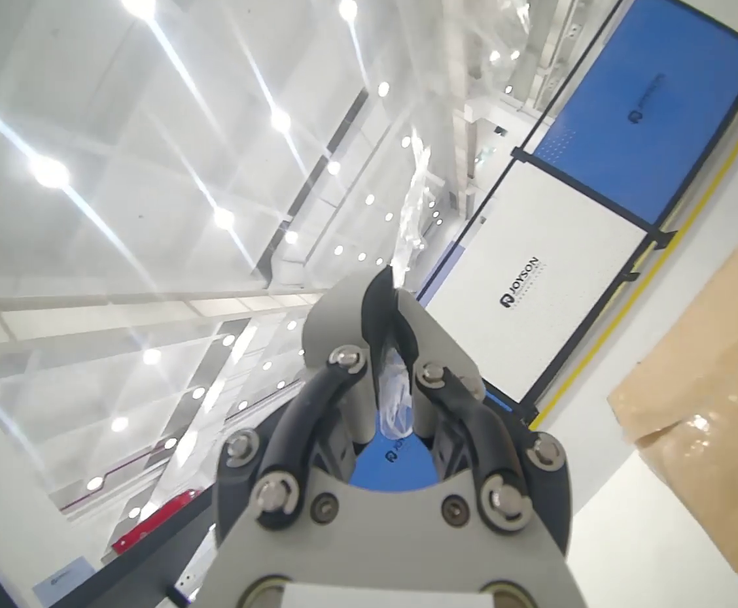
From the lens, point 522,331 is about 2.1 m away.
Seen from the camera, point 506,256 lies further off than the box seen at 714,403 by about 2.0 m.
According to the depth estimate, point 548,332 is 2.1 m from the camera.
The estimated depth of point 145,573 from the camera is 0.4 m.
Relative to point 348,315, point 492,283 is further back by 2.1 m.
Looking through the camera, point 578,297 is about 2.0 m away.
